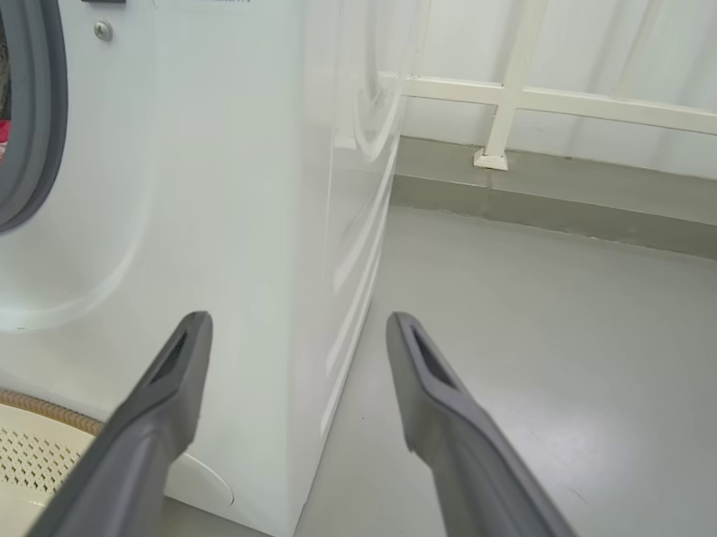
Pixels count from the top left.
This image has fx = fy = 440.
(1) How much more depth does the white railing at pixel (520, 46) have than the spot at (567, 342) in centimetres?
Solution: 18.1 cm
(2) Is it the spot at (213, 232) or the spot at (674, 490) that's farther from the camera?
Solution: The spot at (674, 490)
(3) Estimate depth: the spot at (480, 44). (Unit: centimetres)
Solution: 92.0 cm
(4) I want to know how far the white railing at pixel (520, 46) is from the spot at (213, 232). (Unit: centimetres)
Solution: 87.3 cm
(5) Give me the range from the camera to the spot at (303, 27). (Unit: centimetres)
Solution: 14.2 cm
(6) Guess how far the spot at (328, 530) is from the lens. (Unit: centimetres)
Solution: 43.1 cm
(7) Tell me the distance from the viewpoint to the spot at (366, 338). (Unit: centimetres)
Solution: 63.3 cm
